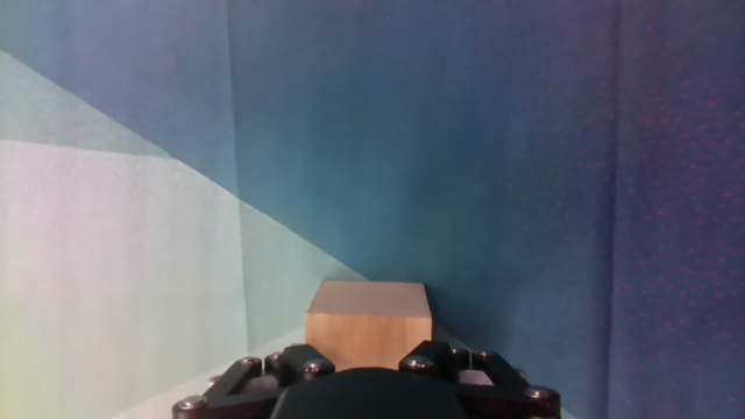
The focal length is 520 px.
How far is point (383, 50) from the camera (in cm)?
27.9
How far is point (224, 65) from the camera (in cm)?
28.1
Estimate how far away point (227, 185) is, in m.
0.288
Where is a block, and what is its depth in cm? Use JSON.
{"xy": [368, 318], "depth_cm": 23.4}
